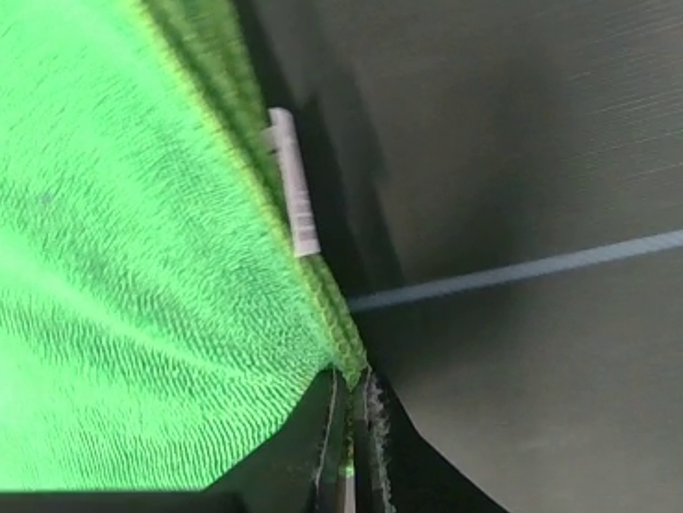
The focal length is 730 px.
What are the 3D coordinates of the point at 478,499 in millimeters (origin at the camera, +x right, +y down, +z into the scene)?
(16, 29, 84)

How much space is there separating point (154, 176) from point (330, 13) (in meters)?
0.05

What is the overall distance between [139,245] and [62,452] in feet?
0.22

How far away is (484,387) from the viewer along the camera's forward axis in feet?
0.47

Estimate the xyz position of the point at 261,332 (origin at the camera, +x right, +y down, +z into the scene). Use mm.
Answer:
(-16, 16, 149)

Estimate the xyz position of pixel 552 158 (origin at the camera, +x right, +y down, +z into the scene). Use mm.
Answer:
(36, -16, 123)

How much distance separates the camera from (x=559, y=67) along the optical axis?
0.385 ft

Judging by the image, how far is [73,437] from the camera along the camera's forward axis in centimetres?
17.9

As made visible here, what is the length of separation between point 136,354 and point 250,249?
0.04m

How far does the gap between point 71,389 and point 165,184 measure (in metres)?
0.06

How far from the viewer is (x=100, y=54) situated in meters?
0.14

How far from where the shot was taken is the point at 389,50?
0.411 feet

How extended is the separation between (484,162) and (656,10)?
35 millimetres

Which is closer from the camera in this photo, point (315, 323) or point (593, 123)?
point (593, 123)

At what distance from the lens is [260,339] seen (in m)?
0.15

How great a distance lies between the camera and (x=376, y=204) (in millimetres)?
136

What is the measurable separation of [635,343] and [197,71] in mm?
93

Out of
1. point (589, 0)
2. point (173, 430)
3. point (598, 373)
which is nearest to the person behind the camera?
point (589, 0)

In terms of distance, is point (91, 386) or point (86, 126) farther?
point (91, 386)

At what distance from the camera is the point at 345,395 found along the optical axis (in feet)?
0.42

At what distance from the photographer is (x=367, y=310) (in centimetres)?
14.5

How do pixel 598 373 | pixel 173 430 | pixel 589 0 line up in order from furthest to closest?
pixel 173 430 > pixel 598 373 > pixel 589 0
